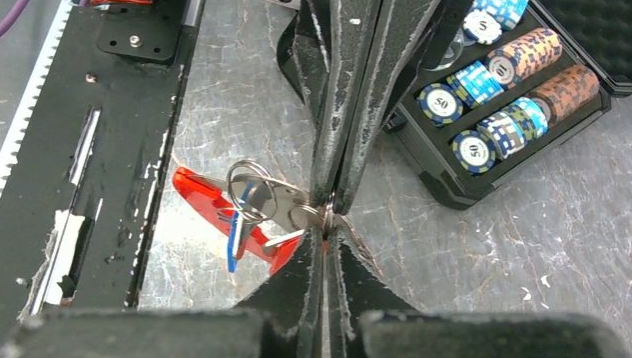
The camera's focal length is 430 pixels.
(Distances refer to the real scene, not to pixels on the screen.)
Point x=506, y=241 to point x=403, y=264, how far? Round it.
Approx. 0.11 m
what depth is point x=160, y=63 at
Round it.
Approx. 0.41 m
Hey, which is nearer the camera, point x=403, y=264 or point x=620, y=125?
Point x=403, y=264
